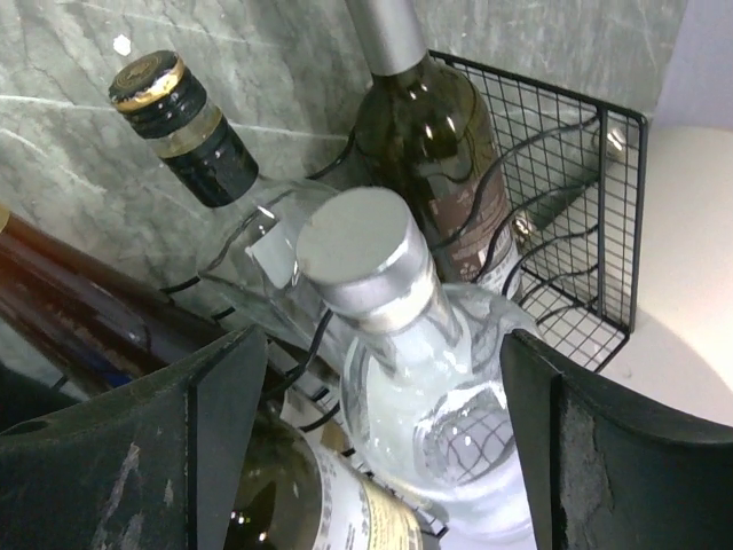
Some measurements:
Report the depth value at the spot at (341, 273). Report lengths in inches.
4.9

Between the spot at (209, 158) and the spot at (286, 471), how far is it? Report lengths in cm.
11.5

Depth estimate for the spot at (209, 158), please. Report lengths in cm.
18.9

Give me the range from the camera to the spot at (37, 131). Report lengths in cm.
21.4

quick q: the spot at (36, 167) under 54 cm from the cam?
yes

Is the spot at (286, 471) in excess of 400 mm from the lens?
no

